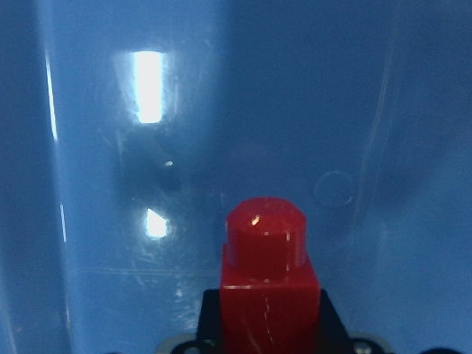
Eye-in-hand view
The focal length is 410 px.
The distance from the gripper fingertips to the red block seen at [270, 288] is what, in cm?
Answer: 3.8
